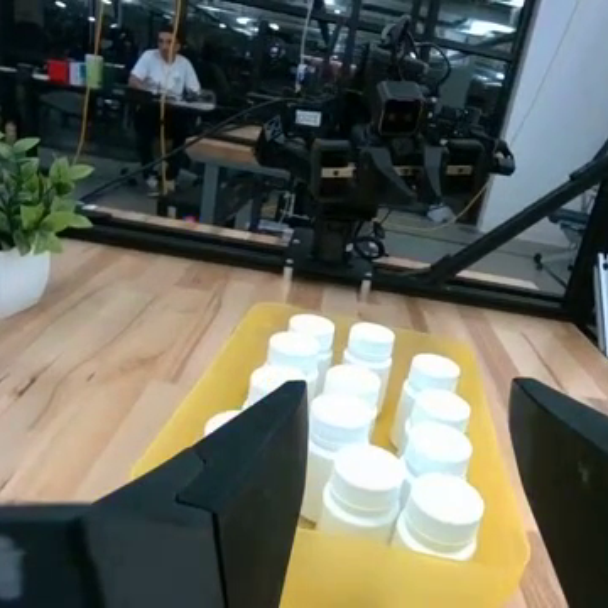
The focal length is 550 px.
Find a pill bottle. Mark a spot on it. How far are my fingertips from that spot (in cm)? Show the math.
Where the fingertips would meet: pixel (416, 405), depth ≈ 11.0 cm
Pill bottle: pixel (370, 343), depth ≈ 42.1 cm
Forward = object depth - fingertip depth = 42.1 - 11.0 = 31.1 cm
Right of the fingertips ≈ -0.6 cm
Down from the fingertips ≈ 0.7 cm
Straight-line distance = √(forward² + right² + down²) = √(31.1² + (-0.6)² + 0.7²) = 31.1 cm
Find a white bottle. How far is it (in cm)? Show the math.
Position in the image: (438, 522)
Edge pixels: (406, 507), (479, 523)
Span in pixels = √((479 - 406)² + (523 - 507)²) = 75 px
True span ≈ 3.4 cm
Distance = focal length · true span / span in pixels = 550 · 3.4 / 75 = 24.9 cm
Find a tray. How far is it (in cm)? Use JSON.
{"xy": [348, 571], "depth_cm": 23.0}
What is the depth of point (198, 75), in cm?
338.9
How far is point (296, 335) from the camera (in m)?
0.403
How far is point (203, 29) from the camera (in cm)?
331.6
